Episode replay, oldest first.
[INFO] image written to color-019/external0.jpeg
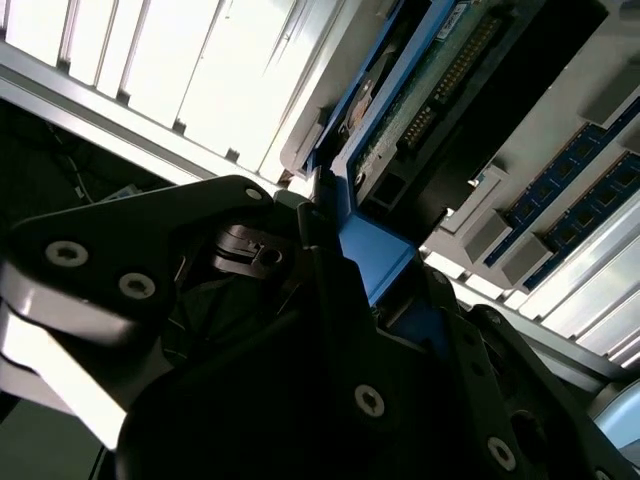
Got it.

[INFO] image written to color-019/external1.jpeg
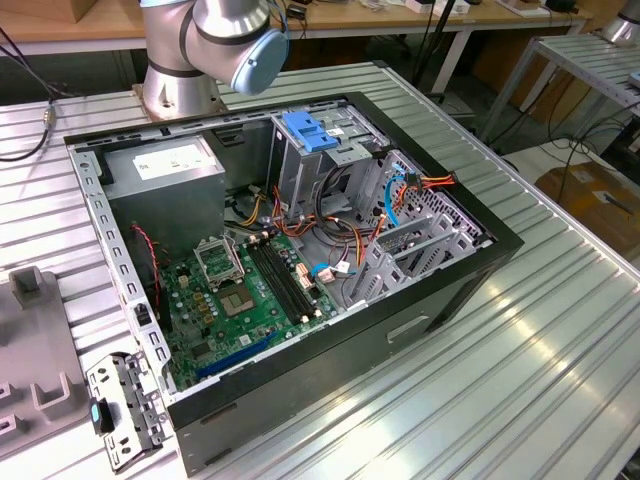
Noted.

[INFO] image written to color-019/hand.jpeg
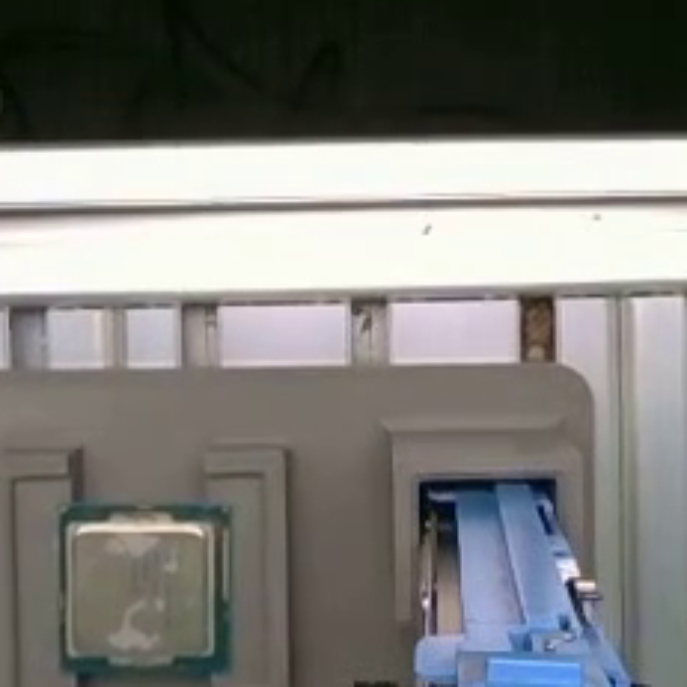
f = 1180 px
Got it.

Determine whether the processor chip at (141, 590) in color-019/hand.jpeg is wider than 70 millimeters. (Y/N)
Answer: N
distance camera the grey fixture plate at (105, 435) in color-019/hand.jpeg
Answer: 265 millimeters
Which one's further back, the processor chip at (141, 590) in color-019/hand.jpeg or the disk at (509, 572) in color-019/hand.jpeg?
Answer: the processor chip
